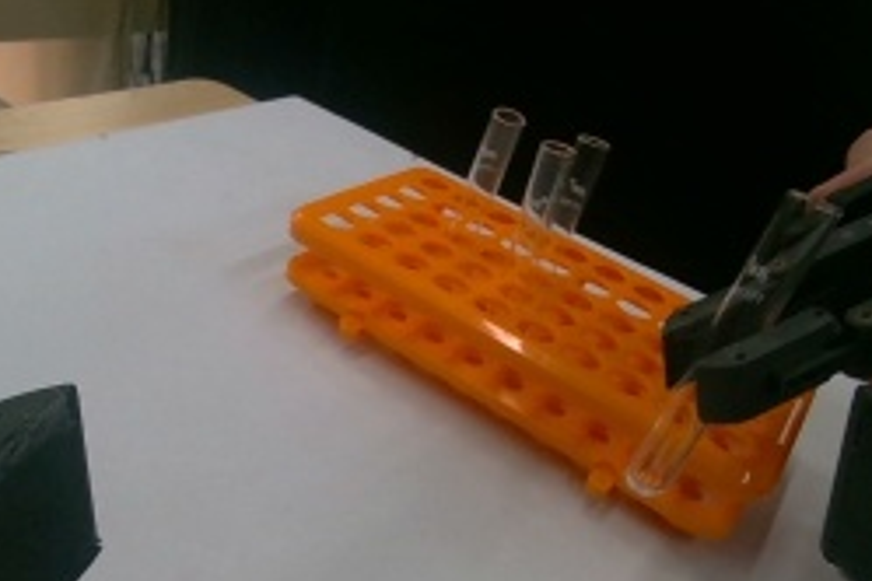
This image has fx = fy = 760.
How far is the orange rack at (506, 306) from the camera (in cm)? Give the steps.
Physical size ≈ 24.3 cm
Edges: (329, 197), (775, 481)
Size in the image = √((775 − 329)² + (481 − 197)²) = 529 px
Depth = focal length × physical size / size in the image = 760 × 24.3 / 529 = 34.9 cm
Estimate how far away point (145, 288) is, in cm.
37.7
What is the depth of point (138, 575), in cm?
25.1
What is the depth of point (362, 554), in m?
0.279
